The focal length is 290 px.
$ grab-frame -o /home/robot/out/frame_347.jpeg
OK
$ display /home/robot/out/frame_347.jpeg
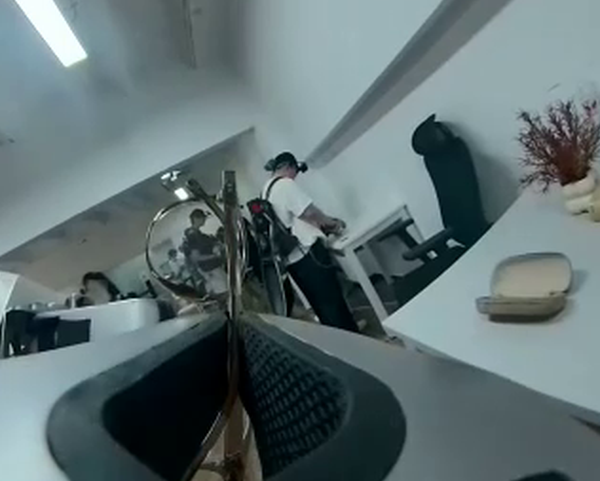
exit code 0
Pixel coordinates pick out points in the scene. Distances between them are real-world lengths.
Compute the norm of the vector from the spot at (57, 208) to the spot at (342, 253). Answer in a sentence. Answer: A string stretched from the spot at (57, 208) to the spot at (342, 253) would measure 2.81 metres.
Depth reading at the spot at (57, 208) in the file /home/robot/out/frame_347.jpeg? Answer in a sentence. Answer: The spot at (57, 208) in the file /home/robot/out/frame_347.jpeg appears at a camera distance of 2.33 metres.
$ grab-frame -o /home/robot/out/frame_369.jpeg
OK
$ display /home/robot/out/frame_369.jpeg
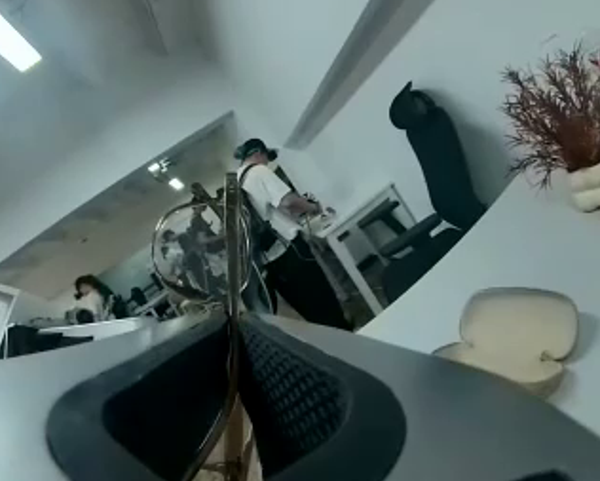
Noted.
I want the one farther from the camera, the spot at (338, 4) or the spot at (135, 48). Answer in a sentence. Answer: Given the spot at (338, 4) and the spot at (135, 48), the farther one from the lens is the spot at (135, 48).
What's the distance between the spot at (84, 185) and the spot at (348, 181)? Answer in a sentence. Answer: Measured in 3D, the distance from the spot at (84, 185) to the spot at (348, 181) is 2.54 metres.
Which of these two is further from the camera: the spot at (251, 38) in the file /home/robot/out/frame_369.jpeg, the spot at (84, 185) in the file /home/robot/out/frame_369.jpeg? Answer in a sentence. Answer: Of the spot at (251, 38) in the file /home/robot/out/frame_369.jpeg and the spot at (84, 185) in the file /home/robot/out/frame_369.jpeg, the more distant from the viewpoint is the spot at (84, 185) in the file /home/robot/out/frame_369.jpeg.
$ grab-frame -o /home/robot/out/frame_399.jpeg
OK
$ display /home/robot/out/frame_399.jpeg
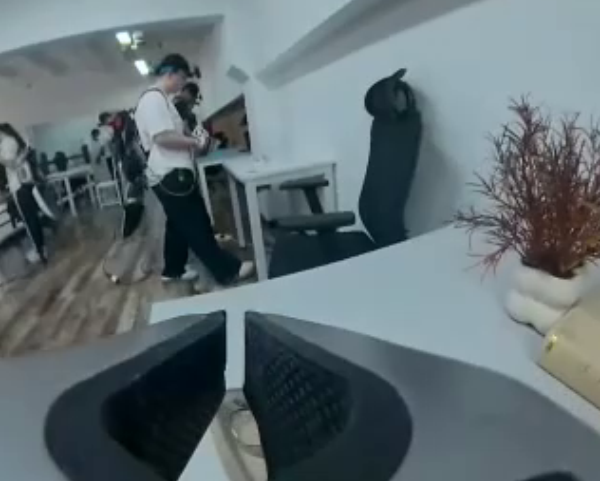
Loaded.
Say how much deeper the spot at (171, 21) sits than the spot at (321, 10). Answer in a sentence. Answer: Relative to the spot at (321, 10), the spot at (171, 21) is further back by 0.81 metres.
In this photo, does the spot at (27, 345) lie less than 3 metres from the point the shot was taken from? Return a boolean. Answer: true
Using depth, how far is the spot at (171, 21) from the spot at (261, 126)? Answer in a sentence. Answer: A string stretched from the spot at (171, 21) to the spot at (261, 126) would measure 1.29 metres.
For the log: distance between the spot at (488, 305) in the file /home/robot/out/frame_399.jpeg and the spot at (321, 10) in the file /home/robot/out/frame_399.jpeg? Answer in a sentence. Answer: The direct distance between the spot at (488, 305) in the file /home/robot/out/frame_399.jpeg and the spot at (321, 10) in the file /home/robot/out/frame_399.jpeg works out to 1.34 metres.
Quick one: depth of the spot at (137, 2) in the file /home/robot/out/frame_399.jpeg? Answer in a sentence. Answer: Looking through the camera, the spot at (137, 2) in the file /home/robot/out/frame_399.jpeg is about 1.67 metres away.
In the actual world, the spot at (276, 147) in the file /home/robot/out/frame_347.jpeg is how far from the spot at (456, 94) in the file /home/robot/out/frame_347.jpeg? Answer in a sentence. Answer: A straight line from the spot at (276, 147) in the file /home/robot/out/frame_347.jpeg to the spot at (456, 94) in the file /home/robot/out/frame_347.jpeg would be 1.97 metres long.
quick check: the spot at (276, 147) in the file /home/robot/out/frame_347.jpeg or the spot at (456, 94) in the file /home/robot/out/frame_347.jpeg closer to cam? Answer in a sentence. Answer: Comparing how far the spot at (276, 147) in the file /home/robot/out/frame_347.jpeg and the spot at (456, 94) in the file /home/robot/out/frame_347.jpeg are from the camera, the nearer is the spot at (456, 94) in the file /home/robot/out/frame_347.jpeg.
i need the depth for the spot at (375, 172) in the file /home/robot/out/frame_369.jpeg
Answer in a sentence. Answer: The spot at (375, 172) in the file /home/robot/out/frame_369.jpeg is at a depth of 1.93 metres.
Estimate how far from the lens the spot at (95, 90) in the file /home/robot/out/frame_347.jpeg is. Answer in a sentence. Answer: Measured from the camera, the spot at (95, 90) in the file /home/robot/out/frame_347.jpeg is 2.34 metres away.
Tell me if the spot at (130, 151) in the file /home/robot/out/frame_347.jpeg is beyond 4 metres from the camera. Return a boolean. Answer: false
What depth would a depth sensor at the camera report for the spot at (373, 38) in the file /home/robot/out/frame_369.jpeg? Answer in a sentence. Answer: The depth of the spot at (373, 38) in the file /home/robot/out/frame_369.jpeg is 1.14 metres.
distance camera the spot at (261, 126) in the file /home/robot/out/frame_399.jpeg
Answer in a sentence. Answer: The camera is separated from the spot at (261, 126) in the file /home/robot/out/frame_399.jpeg by 2.46 metres.
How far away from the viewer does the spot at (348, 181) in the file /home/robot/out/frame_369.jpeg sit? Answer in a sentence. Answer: From the lens, the spot at (348, 181) in the file /home/robot/out/frame_369.jpeg is about 2.37 metres away.
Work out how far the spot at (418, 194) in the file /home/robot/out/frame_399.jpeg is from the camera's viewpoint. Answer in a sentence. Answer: The z-distance from the camera to the spot at (418, 194) in the file /home/robot/out/frame_399.jpeg is 1.17 metres.
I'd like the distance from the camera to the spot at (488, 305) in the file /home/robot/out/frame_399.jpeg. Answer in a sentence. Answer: Along the camera's viewing axis, the spot at (488, 305) in the file /home/robot/out/frame_399.jpeg is 0.40 metres out.
